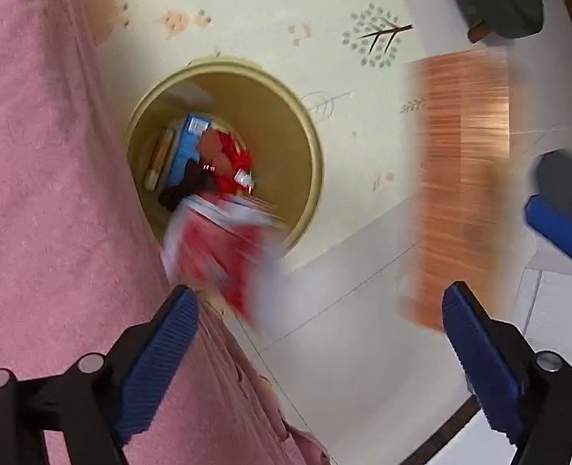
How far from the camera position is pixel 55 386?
7.4 centimetres

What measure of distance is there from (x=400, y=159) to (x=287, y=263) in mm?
396

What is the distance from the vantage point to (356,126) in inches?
32.56

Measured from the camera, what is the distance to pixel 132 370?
0.08 metres

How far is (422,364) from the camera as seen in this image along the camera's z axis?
1.08m

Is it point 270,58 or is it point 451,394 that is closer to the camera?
point 270,58

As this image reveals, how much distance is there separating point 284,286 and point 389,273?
30.6cm

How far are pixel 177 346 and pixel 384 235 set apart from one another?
0.86 m

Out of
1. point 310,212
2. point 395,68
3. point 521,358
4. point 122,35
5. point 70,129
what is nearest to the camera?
point 521,358

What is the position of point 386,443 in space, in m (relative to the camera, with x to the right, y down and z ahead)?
(0.326, 0.747, 1.080)

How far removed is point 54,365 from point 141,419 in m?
0.14

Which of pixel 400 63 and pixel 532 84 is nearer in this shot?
pixel 400 63

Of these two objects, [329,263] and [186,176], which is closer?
[186,176]

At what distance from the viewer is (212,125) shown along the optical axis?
659mm

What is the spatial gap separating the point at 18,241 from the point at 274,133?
475 mm

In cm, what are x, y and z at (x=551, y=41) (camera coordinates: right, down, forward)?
(129.7, -91.7, 124.7)

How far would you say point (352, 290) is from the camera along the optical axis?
2.974 ft

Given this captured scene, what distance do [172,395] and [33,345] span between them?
3.49 inches

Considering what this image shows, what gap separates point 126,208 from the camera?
200 mm

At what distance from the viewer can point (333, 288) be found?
880 millimetres

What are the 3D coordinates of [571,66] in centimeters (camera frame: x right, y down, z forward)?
(153.5, -86.7, 136.4)

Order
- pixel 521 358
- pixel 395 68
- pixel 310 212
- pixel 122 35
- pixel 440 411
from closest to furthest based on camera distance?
pixel 521 358 → pixel 310 212 → pixel 122 35 → pixel 395 68 → pixel 440 411

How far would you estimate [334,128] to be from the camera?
0.80 meters
